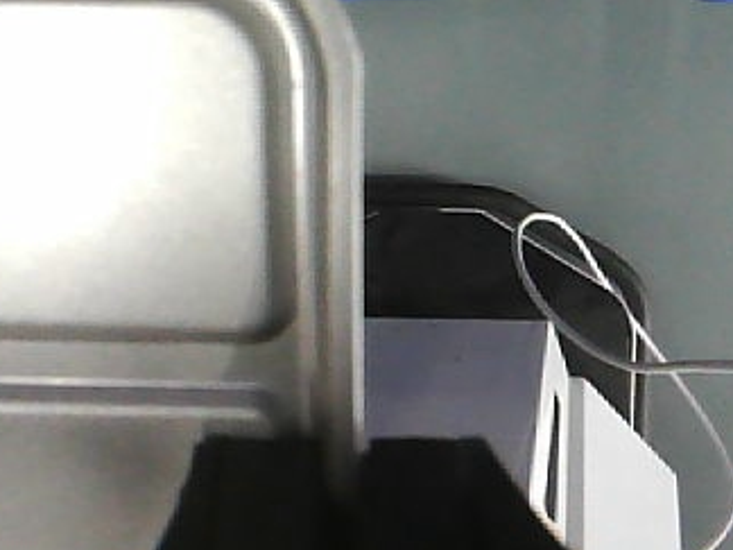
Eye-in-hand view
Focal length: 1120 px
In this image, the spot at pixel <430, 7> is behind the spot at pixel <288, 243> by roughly 866 millimetres.
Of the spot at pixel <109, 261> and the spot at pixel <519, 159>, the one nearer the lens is the spot at pixel <109, 261>.
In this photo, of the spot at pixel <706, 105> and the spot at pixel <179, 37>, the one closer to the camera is the spot at pixel <179, 37>.
